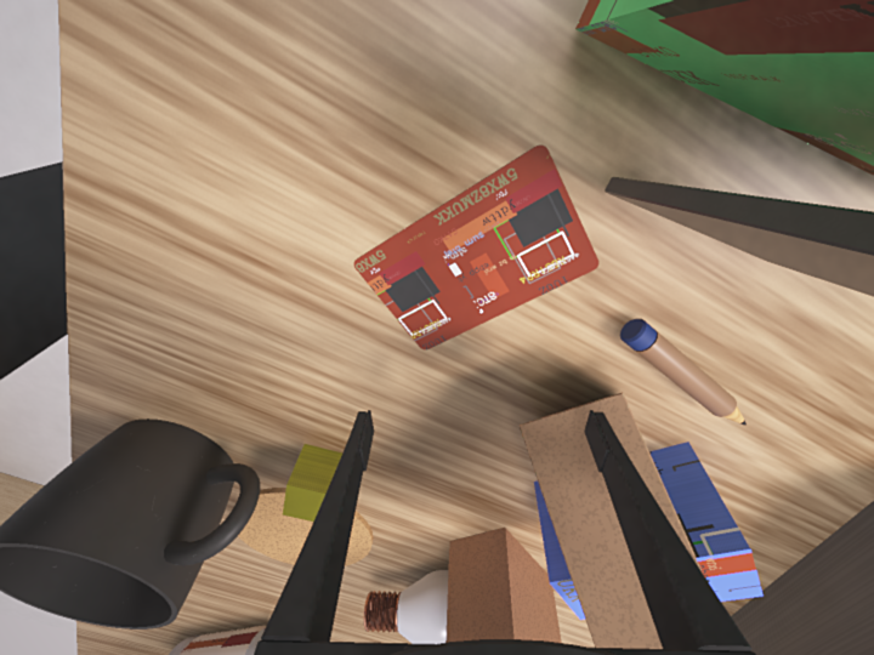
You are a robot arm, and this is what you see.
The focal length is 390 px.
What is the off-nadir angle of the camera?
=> 35°
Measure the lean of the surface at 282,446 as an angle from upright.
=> 90°
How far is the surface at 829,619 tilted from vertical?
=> 0°
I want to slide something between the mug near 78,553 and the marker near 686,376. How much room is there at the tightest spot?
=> 19.3 centimeters
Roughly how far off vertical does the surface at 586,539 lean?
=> 41°
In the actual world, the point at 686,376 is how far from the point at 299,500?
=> 20.5 centimeters
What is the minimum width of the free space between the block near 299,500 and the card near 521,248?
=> 9.4 centimeters
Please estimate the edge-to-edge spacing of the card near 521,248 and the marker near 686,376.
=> 3.0 centimeters
